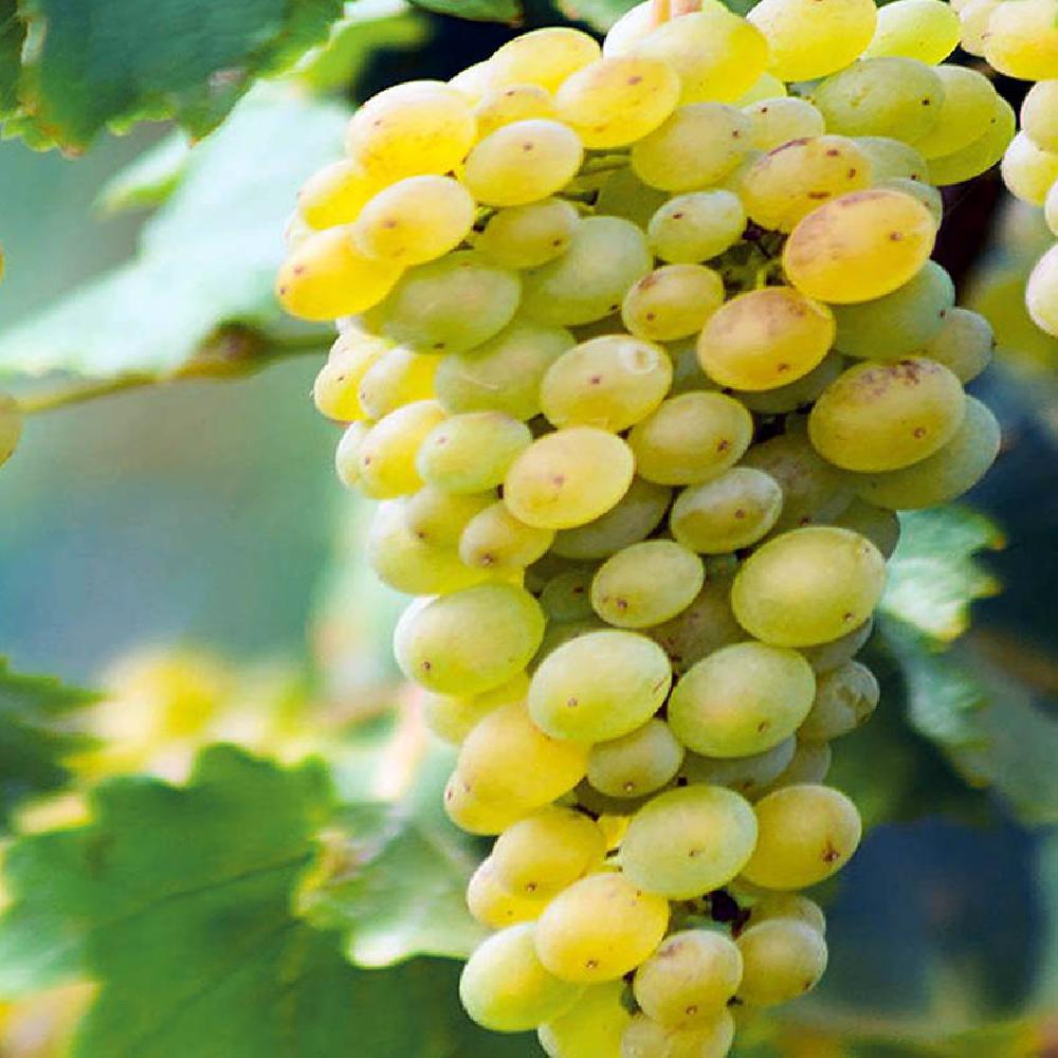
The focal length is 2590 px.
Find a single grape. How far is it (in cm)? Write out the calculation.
Location: (689, 841)
Edges: (622, 867), (753, 816)
Size in pixels = √((753 − 622)² + (867 − 816)²) = 141 px
Real size ≈ 2.0 cm
Depth = focal length × real size / size in pixels = 2590 × 2.0 / 141 = 36.7 cm
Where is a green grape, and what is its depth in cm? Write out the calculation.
Location: (887, 415)
Edges: (810, 437), (962, 393)
Size in pixels = √((962 − 810)² + (437 − 393)²) = 158 px
Real size ≈ 2.3 cm
Depth = focal length × real size / size in pixels = 2590 × 2.3 / 158 = 37.7 cm
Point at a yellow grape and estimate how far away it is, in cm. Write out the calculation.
Location: (859, 247)
Edges: (786, 271), (933, 221)
Size in pixels = √((933 − 786)² + (271 − 221)²) = 155 px
Real size ≈ 2.2 cm
Depth = focal length × real size / size in pixels = 2590 × 2.2 / 155 = 36.8 cm
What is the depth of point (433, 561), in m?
0.383
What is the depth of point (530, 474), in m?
0.366
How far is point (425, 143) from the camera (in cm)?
37.1
